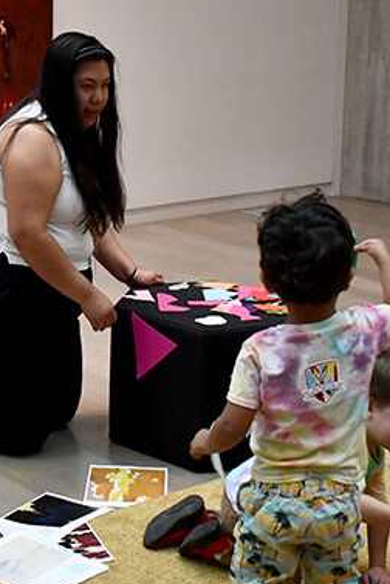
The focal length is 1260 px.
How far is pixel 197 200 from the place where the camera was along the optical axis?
6.30 m

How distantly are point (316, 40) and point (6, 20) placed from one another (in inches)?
78.3

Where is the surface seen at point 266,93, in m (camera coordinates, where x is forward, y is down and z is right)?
(6.47, -1.02, 0.37)

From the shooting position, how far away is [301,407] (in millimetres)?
1911

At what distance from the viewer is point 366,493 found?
8.21ft

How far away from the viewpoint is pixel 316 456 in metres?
1.94

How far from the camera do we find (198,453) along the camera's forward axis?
2.03m

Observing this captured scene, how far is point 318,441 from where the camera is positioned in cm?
194

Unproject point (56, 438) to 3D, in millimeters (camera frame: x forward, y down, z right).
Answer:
(3347, 388, -367)

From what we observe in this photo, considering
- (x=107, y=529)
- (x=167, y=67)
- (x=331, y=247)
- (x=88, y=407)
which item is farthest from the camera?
(x=167, y=67)

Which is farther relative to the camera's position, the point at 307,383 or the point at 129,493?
the point at 129,493

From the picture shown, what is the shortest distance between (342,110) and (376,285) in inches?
83.9

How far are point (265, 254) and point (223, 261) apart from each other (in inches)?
133

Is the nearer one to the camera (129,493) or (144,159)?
(129,493)

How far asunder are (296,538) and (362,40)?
5.08m

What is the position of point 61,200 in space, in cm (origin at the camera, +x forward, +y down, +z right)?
(308, -22, -33)

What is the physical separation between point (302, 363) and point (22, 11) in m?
3.75

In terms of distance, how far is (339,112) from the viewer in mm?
6869

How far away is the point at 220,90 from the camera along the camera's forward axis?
20.5ft

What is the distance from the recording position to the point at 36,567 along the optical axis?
100 inches

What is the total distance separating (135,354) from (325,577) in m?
1.29

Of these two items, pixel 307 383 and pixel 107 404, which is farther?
pixel 107 404

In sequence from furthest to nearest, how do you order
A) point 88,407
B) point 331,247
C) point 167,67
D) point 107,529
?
1. point 167,67
2. point 88,407
3. point 107,529
4. point 331,247
